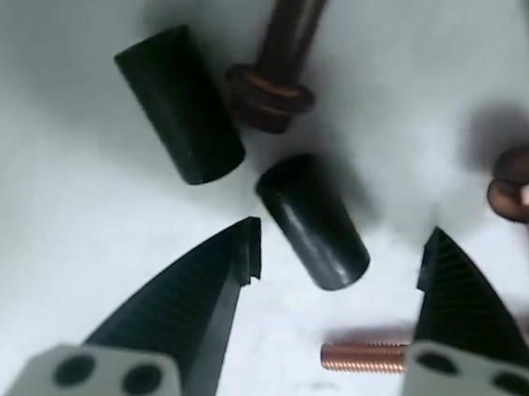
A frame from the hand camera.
The real width of the black sleeve located at (312, 219) is roughly 2 cm.
A ruler laid along the black sleeve located at (312, 219) would read about 4 cm.
The distance from the camera to the copper bolt located at (283, 34) is 9 cm.
